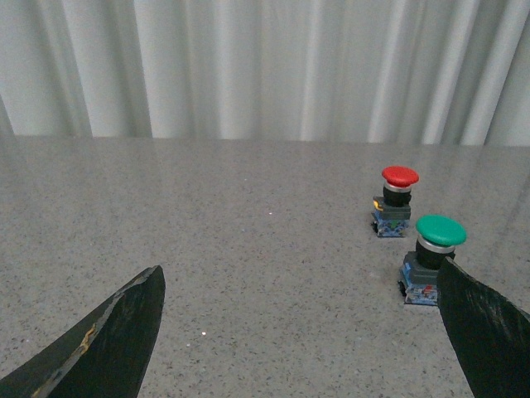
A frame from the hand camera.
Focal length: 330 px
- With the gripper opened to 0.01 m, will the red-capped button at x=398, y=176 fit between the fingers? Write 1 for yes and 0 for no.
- 0
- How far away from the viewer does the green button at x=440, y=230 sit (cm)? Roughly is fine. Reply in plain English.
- From the lens, the green button at x=440, y=230 is about 26 cm away.
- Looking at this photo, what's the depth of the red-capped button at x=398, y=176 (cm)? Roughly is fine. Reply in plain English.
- The red-capped button at x=398, y=176 appears at a camera distance of 35 cm.
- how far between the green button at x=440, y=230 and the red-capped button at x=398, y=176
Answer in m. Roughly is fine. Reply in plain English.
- The distance from the green button at x=440, y=230 to the red-capped button at x=398, y=176 is 0.10 m.
